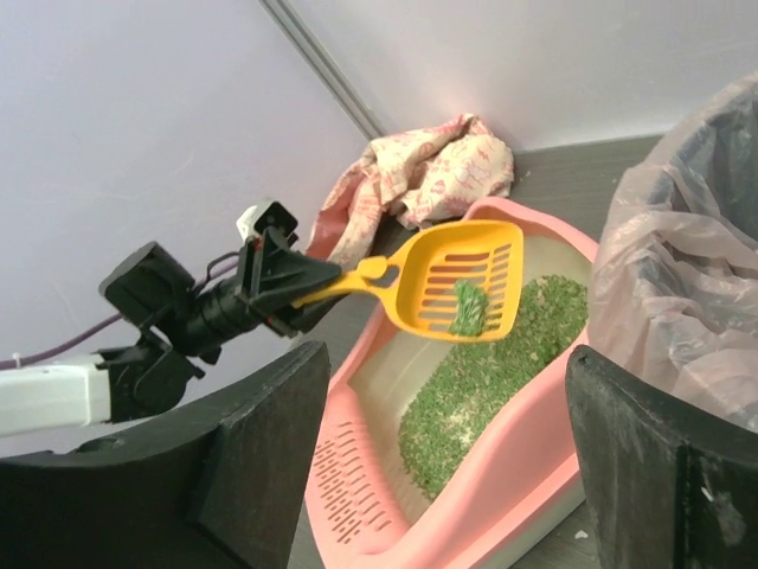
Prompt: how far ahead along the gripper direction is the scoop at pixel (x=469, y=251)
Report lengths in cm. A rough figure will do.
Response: 22 centimetres along the approach axis.

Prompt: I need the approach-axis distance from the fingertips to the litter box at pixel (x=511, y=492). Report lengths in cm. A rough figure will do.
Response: Looks like 4 centimetres.

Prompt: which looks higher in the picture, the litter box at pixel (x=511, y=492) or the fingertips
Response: In the picture, the fingertips appear higher than the litter box at pixel (x=511, y=492).

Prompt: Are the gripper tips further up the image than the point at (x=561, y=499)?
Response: Yes.

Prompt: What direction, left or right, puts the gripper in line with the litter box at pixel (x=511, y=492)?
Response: Right.

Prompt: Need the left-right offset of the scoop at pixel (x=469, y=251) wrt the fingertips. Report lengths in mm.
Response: My estimate is 16 millimetres right.

